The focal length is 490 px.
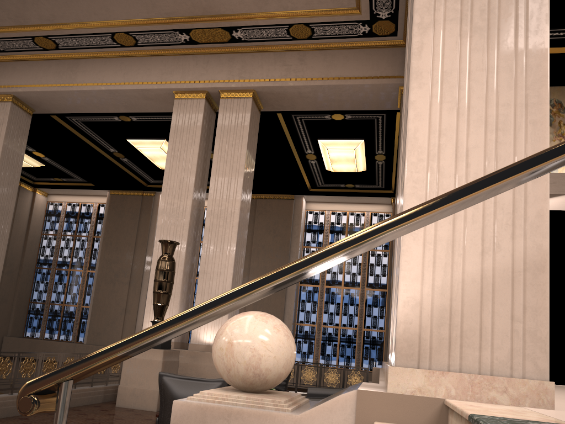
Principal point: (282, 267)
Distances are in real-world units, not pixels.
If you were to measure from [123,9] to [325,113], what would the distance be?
4637mm

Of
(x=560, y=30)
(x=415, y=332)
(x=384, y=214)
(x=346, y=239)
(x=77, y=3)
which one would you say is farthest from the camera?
(x=384, y=214)

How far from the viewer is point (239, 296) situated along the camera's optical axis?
1.91 metres

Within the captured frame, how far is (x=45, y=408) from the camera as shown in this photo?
205cm

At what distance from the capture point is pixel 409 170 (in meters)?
2.55

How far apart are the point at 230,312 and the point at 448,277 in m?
1.11

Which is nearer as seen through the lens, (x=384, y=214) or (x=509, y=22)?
(x=509, y=22)

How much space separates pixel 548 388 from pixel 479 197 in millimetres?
993

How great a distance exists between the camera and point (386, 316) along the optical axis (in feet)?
50.7

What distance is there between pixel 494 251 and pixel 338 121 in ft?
31.6

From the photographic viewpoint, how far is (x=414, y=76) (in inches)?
104

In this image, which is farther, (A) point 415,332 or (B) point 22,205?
(B) point 22,205

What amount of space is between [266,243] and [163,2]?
28.3ft

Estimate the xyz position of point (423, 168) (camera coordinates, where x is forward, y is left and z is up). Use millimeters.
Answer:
(2534, -735, 517)

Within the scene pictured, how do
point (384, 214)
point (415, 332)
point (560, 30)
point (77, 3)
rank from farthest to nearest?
point (384, 214) → point (77, 3) → point (560, 30) → point (415, 332)

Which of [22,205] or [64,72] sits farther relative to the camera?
[22,205]

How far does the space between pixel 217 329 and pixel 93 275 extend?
10778 mm

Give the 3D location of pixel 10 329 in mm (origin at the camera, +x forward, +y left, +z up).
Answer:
(17791, 9966, -2249)

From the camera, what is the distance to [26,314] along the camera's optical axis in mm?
18496

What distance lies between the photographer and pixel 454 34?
263 cm

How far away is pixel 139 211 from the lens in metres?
17.7

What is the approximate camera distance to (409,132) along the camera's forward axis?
2.59 m

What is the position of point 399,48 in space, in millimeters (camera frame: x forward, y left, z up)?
(9442, -2277, 4251)
